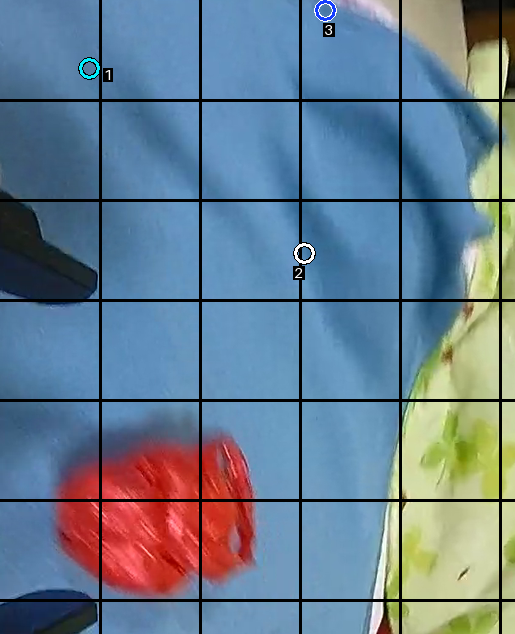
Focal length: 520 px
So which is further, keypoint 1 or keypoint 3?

That's keypoint 3.

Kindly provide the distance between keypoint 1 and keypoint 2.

approx 195 millimeters

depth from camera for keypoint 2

The camera is 362 millimeters from keypoint 2.

